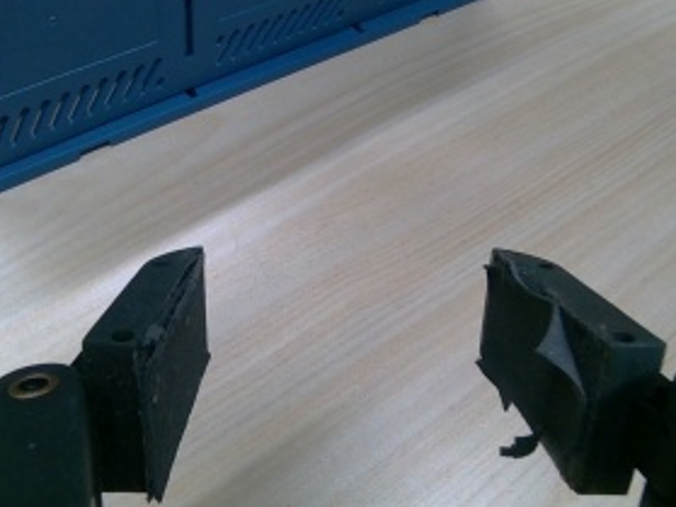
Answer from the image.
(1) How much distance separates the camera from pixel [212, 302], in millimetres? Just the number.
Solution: 164
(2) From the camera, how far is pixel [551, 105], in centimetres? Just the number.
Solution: 24.2
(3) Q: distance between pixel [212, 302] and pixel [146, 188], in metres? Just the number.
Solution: 0.048
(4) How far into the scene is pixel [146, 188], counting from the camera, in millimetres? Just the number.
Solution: 177
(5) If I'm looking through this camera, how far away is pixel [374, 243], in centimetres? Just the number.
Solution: 18.8
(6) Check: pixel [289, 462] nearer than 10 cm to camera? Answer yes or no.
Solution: No.
